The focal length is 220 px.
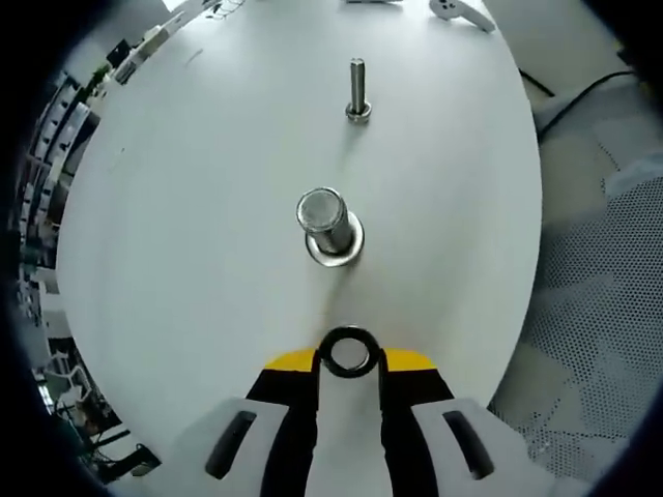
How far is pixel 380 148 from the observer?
158 mm

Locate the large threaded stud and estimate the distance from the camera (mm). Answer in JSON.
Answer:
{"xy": [326, 226], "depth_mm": 83}

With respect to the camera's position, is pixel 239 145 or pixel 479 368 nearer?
pixel 479 368

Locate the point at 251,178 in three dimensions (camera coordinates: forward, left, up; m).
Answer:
(0.162, 0.077, 0.061)

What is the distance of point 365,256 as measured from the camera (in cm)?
14.9

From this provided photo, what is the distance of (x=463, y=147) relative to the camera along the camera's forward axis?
15.4 centimetres

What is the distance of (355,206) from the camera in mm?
153

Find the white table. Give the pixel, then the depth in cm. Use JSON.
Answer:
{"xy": [186, 228], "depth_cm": 16.2}

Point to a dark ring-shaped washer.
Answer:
(348, 351)

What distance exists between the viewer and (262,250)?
15.4cm

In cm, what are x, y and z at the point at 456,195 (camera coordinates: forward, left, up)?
(15.0, -8.6, 4.4)

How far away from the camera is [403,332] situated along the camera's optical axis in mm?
141

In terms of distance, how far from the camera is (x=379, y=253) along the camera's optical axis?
0.148 m

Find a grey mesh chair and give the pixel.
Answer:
[592,300]

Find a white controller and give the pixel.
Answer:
[460, 9]

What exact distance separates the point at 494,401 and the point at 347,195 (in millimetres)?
224

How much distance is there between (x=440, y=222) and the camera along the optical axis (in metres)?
0.148

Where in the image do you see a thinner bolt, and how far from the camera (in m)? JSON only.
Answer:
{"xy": [357, 90], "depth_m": 0.122}

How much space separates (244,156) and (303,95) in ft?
0.272

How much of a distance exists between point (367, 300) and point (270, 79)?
250 mm

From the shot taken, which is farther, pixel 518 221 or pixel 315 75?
pixel 315 75

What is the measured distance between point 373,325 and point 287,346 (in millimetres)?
64
